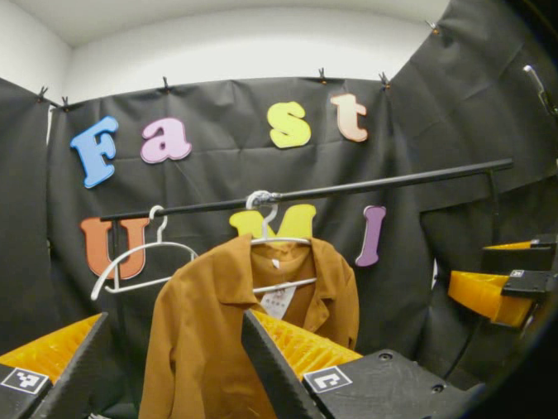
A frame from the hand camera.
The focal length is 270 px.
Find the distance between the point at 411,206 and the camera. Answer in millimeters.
1097
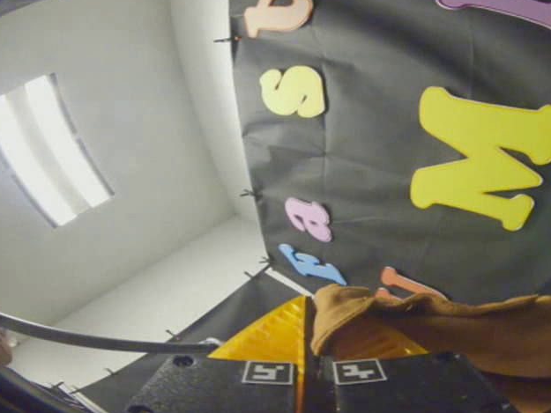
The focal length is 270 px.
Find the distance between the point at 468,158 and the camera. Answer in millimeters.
393
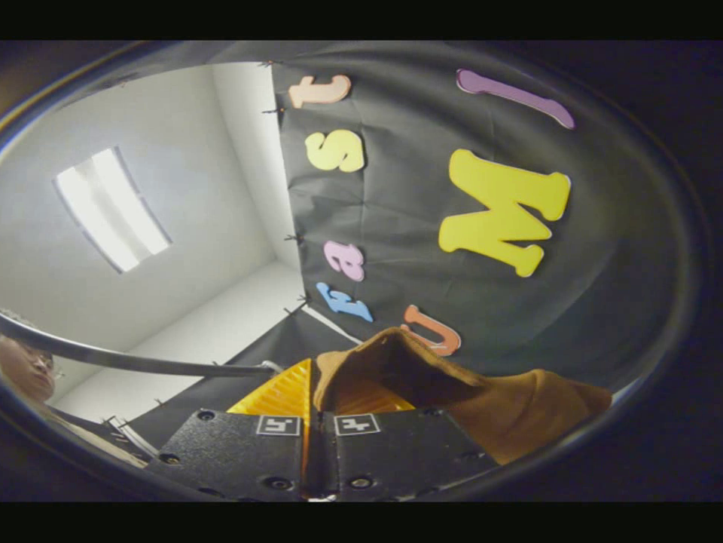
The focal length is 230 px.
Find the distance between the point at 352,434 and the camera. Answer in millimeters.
56
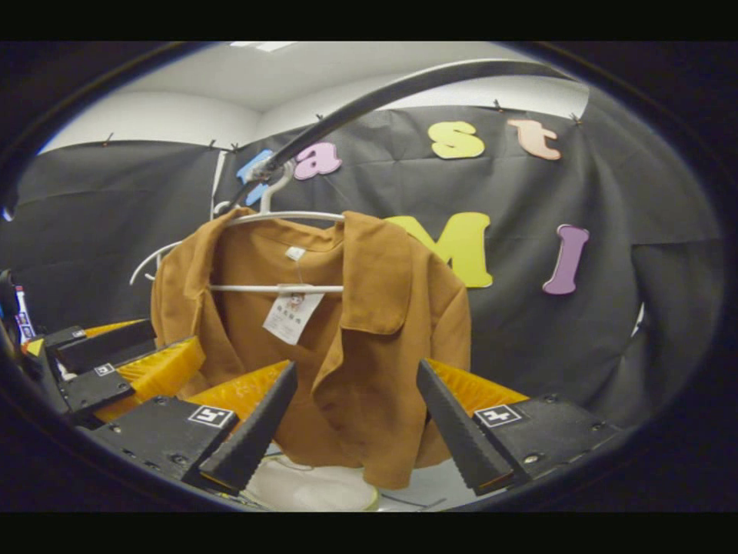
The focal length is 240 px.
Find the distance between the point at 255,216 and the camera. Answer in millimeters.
221
